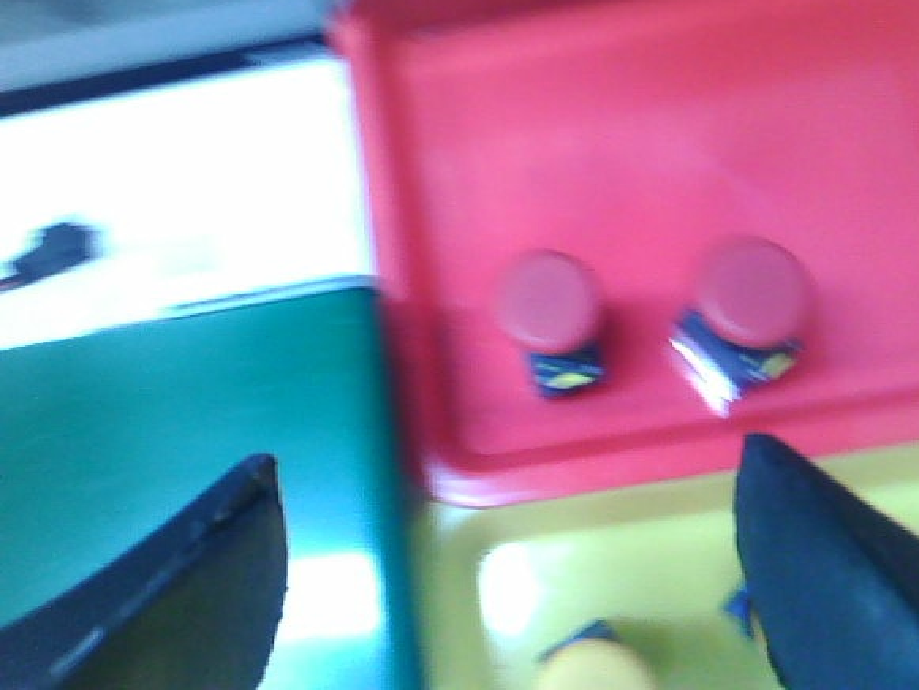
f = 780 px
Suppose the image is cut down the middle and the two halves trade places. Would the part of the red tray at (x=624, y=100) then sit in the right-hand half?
no
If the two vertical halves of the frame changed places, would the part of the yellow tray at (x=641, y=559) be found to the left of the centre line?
yes
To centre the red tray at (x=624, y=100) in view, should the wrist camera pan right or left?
right
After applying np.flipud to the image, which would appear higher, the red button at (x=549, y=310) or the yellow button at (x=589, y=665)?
the yellow button
